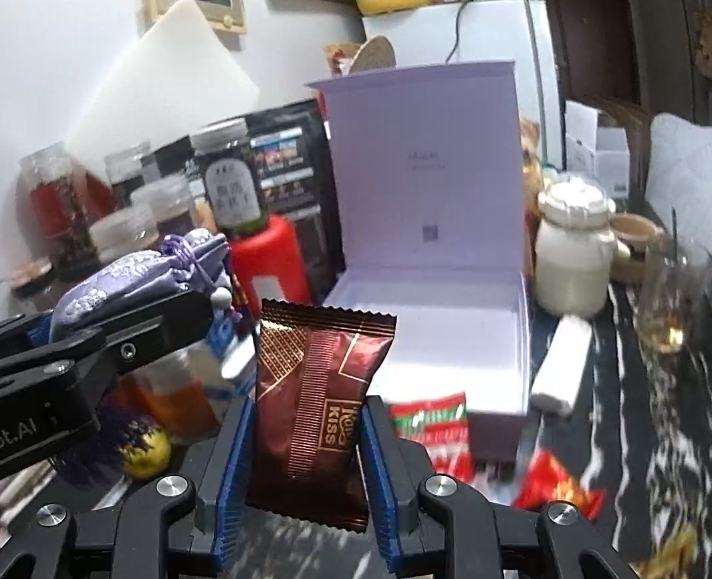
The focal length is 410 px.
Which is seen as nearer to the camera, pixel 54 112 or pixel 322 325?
pixel 322 325

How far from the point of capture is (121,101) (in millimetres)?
435

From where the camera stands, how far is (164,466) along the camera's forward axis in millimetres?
328

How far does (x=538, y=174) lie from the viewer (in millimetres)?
436

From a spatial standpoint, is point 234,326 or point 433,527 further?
point 234,326

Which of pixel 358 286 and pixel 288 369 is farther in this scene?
pixel 358 286

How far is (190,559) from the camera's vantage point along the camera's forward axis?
59mm

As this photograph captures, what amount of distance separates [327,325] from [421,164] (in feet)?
1.224

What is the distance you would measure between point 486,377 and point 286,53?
0.790 metres

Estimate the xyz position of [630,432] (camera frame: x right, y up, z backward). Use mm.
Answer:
(256, -127, -301)

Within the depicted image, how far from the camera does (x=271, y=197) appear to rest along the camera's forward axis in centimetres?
49.1

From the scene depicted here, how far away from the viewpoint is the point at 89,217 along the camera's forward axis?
1.310 feet

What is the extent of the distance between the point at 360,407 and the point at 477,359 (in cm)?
34.0

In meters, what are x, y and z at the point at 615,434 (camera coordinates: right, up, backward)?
(0.240, -0.127, -0.304)

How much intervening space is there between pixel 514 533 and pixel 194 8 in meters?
0.721

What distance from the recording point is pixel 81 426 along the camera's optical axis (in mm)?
78

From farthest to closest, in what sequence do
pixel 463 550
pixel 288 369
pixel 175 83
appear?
pixel 175 83
pixel 288 369
pixel 463 550

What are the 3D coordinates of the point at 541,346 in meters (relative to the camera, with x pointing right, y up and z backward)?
(0.208, -0.061, -0.424)

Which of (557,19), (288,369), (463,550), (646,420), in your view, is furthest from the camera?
(557,19)

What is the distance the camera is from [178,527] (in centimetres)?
6.4

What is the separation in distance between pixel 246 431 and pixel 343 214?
0.426 meters

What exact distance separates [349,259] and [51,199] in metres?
0.368

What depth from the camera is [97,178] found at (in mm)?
412
